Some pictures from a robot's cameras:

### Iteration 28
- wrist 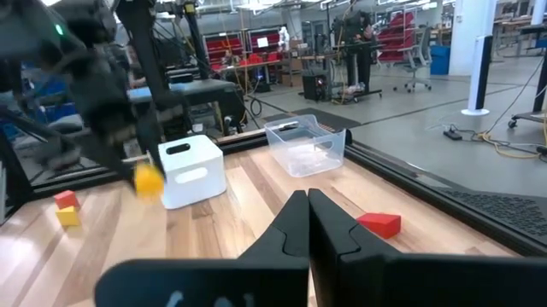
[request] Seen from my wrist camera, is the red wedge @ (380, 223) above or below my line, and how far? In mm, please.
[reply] Down by 164 millimeters.
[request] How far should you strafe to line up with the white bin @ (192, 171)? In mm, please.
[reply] Left by 167 millimeters.
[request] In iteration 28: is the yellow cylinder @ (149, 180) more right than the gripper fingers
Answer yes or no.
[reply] No.

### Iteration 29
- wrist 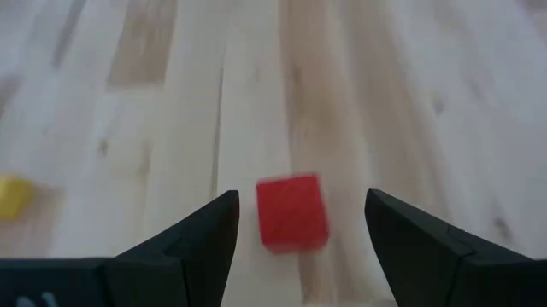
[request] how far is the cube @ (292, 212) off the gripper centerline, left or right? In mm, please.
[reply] Left by 4 millimeters.
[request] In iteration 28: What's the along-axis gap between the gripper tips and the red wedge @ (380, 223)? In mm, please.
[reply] 225 millimeters.

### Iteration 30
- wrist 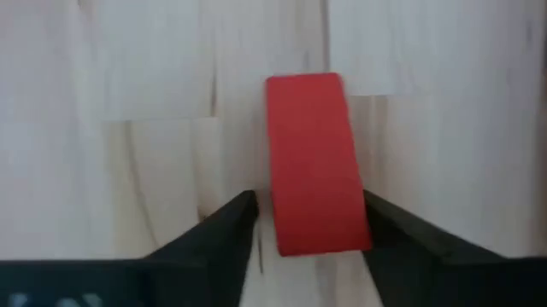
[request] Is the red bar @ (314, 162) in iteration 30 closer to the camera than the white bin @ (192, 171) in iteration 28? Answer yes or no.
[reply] Yes.
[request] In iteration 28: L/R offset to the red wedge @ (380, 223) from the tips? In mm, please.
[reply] Right by 129 millimeters.
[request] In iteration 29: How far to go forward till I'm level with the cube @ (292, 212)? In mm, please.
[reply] 6 millimeters.
